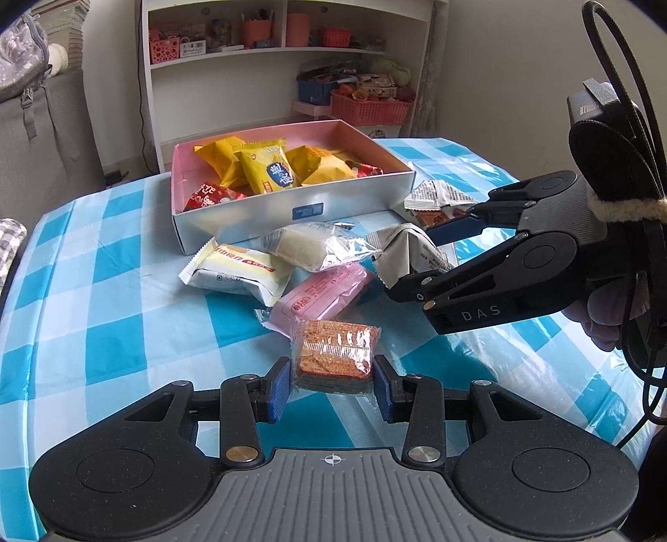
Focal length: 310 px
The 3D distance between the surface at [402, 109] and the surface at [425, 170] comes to eighty-two centimetres.
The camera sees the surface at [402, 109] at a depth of one hundred five centimetres.
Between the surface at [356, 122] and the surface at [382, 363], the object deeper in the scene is the surface at [356, 122].
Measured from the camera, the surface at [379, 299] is twenty-five centimetres away.
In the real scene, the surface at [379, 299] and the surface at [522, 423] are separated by nineteen centimetres, point to point.
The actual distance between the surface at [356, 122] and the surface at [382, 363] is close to one hundred eleven centimetres.
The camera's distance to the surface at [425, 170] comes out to forty-three centimetres.
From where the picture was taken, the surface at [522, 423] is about six centimetres away.
